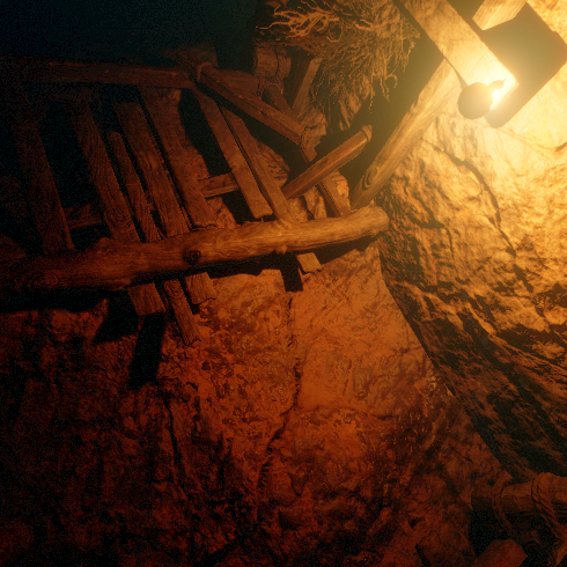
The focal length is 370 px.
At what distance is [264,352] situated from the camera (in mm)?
4036

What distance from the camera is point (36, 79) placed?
4220 millimetres

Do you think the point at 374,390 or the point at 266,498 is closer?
the point at 266,498

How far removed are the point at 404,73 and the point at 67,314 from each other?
421cm

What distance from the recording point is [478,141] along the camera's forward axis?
3.56m

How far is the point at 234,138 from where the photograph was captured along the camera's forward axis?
4924 millimetres

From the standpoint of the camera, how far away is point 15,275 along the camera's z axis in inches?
113

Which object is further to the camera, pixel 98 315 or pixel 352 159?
pixel 352 159

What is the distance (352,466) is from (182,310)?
2264 mm

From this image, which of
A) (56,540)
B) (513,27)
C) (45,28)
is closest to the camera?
(56,540)

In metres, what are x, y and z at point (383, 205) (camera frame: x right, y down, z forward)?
(1.31, -1.01, 4.74)

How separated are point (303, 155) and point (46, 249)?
3139 millimetres

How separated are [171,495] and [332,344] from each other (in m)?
2.29

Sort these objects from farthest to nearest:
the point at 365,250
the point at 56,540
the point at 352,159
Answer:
the point at 365,250
the point at 352,159
the point at 56,540

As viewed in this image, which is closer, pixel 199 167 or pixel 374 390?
pixel 374 390

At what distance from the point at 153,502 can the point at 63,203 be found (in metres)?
3.11

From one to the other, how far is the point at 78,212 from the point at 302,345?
2632 millimetres

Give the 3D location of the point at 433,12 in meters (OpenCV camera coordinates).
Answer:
(1.32, -2.37, 3.22)

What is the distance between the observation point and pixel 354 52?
181 inches

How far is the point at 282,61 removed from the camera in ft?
16.9

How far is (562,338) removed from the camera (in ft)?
10.1

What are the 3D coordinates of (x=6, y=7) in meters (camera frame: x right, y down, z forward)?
(-3.68, -3.69, 5.45)

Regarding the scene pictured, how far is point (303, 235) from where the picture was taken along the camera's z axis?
409 cm
